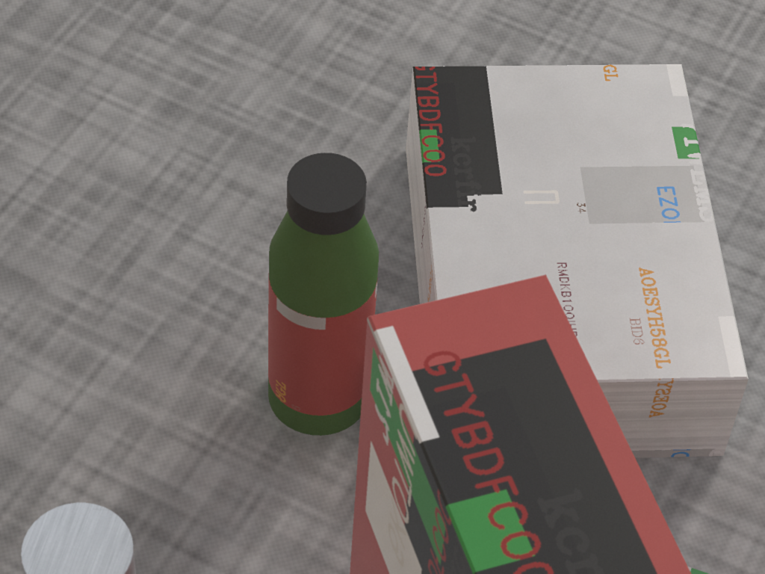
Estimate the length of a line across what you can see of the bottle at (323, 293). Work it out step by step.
True size ≈ 4.2 cm
Endpoints: (268, 292), (376, 295)
Apparent size = √((376 - 268)² + (295 - 292)²) = 108 px
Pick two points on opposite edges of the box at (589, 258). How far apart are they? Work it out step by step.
True size ≈ 13.2 cm
Endpoints: (417, 274), (719, 247)
Apparent size = √((719 - 417)² + (274 - 247)²) = 303 px
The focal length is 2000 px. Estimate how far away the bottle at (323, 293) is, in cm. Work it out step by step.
Depth = focal length · true size / apparent size = 2000 · 4.2 / 108 = 77.8 cm
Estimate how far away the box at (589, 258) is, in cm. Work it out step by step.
Depth = focal length · true size / apparent size = 2000 · 13.2 / 303 = 87.1 cm
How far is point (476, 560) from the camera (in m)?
0.567
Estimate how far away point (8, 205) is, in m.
0.917
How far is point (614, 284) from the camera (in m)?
0.832
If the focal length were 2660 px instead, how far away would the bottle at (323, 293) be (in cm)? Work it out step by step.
Depth = focal length · true size / apparent size = 2660 · 4.2 / 108 = 103.4 cm
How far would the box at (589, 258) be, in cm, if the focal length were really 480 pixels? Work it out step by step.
Depth = focal length · true size / apparent size = 480 · 13.2 / 303 = 20.9 cm
